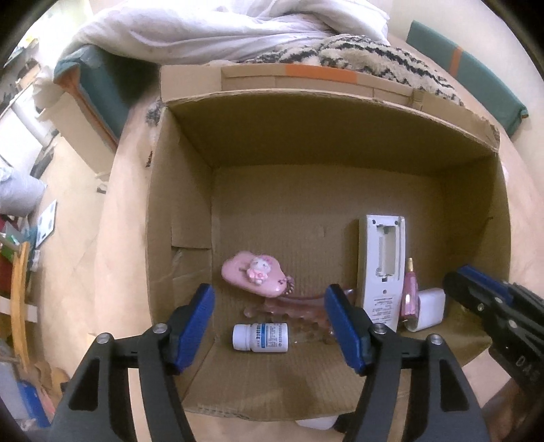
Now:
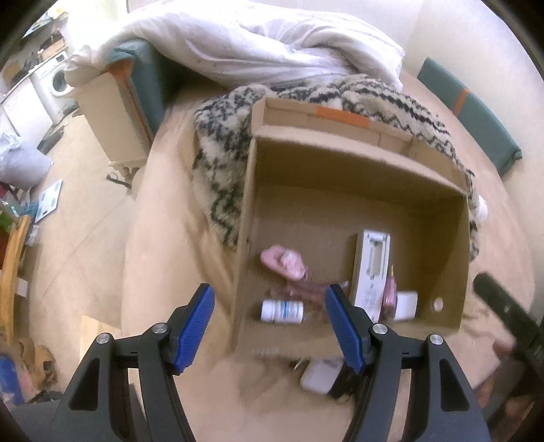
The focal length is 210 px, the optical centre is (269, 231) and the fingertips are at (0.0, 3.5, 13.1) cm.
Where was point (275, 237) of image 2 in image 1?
[245, 237]
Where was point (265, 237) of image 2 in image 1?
[231, 240]
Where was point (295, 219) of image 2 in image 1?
[271, 210]
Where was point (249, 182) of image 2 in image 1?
[162, 166]
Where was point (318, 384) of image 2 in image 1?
[316, 423]
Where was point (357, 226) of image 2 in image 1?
[358, 209]
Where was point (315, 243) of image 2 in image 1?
[301, 240]
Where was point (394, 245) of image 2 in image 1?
[411, 230]
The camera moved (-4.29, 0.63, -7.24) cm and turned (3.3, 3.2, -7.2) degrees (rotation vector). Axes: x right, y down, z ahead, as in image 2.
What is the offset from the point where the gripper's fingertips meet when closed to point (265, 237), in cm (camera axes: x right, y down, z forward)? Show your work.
In image 1: (231, 240)
Lens distortion: small
Corrected for the turn = (231, 240) rotated by (-3.3, -3.2, 7.2) degrees = (217, 247)
Shift in x = 217 - 265 = -48 px
Pixels from centre = 217 - 269 = -52 px
Depth = (focal length * move right - pixels from centre * move ahead) / shift = (210 * (-4.29) - (-52) * (-7.24)) / (-48) = (-900.9 - 376.48) / (-48) = -1277.38 / (-48) = 26.6 cm
Right of the camera = (x - centre x) * depth / focal length = (265 - 269) * 26.6 / 210 = -0.5 cm
Down from the camera = (y - centre y) * depth / focal length = (237 - 231) * 26.6 / 210 = 0.8 cm
Offset = (right, down, depth) - fingertips = (-0.5, 0.8, 26.6) - (0.0, 3.5, 13.1) = (-0.5, -2.7, 13.5) cm
Is that point where the fingertips would close? no
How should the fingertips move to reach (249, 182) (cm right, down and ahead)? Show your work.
In image 1: (162, 166)
Lens distortion: too large to triangulate
Depth by eye: about 16.7 cm
Right of the camera = (x - centre x) * depth / focal length = (249 - 269) * 16.7 / 210 = -1.6 cm
Down from the camera = (y - centre y) * depth / focal length = (182 - 231) * 16.7 / 210 = -3.9 cm
Offset = (right, down, depth) - fingertips = (-1.6, -3.9, 16.7) - (0.0, 3.5, 13.1) = (-1.6, -7.4, 3.6) cm
Is that point where the fingertips would close? no
